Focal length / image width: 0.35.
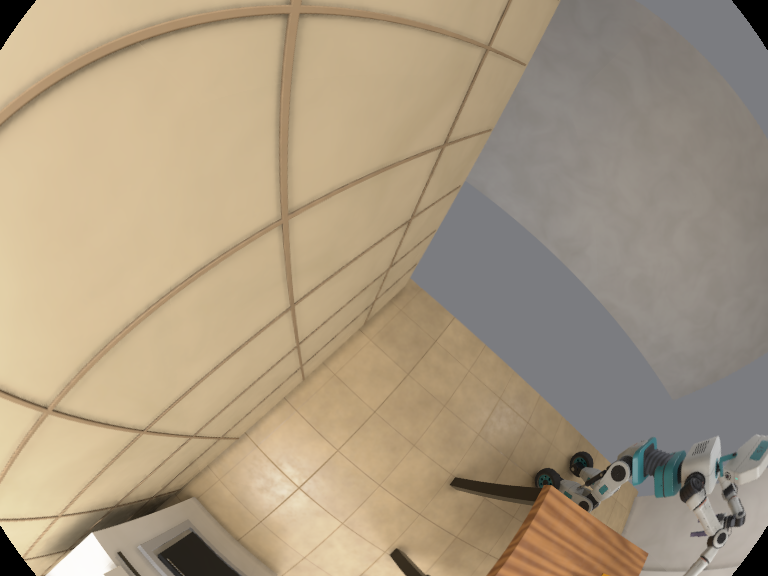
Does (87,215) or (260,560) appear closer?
(87,215)

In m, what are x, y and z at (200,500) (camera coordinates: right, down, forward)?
(-0.953, 1.104, 0.872)

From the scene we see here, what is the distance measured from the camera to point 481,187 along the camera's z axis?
2.753m

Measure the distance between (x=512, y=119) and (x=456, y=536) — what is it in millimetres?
3300

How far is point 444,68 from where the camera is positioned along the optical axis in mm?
388

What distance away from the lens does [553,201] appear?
2271mm

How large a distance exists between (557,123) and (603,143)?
1.515ft

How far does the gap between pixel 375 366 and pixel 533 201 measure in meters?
2.276

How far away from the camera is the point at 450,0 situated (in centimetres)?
24.2

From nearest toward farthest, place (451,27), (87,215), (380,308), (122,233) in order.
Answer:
(87,215) < (122,233) < (451,27) < (380,308)

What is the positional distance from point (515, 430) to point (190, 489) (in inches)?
78.16

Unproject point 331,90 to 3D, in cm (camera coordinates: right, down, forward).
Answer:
(-6.6, -24.7, 27.3)

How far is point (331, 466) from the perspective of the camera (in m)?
1.179

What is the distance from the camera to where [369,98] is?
333 millimetres

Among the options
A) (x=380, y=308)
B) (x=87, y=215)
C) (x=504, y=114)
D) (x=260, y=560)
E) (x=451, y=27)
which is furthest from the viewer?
(x=504, y=114)

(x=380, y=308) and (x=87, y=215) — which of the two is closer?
(x=87, y=215)

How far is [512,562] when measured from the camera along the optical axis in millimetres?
467

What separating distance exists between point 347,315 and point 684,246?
3.048 m

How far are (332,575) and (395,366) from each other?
131.2cm

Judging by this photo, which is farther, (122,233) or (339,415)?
(339,415)

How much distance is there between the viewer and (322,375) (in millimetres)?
1429

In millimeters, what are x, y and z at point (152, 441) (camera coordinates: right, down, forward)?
(-593, 393, 436)

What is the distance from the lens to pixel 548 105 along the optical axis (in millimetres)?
1734
